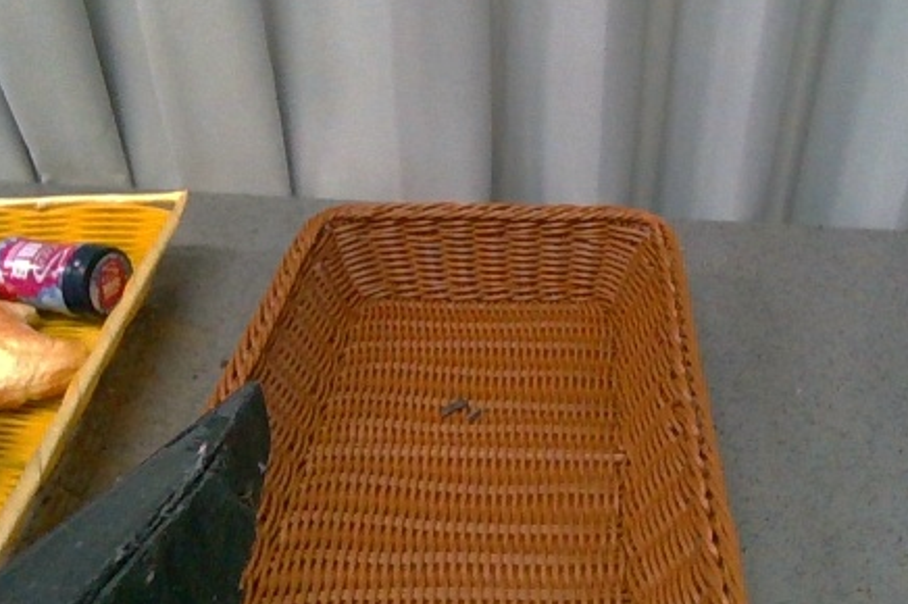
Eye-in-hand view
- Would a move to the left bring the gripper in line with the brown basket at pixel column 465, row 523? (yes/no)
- Yes.
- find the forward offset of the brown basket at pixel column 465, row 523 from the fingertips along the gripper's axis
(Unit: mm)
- 201 millimeters.
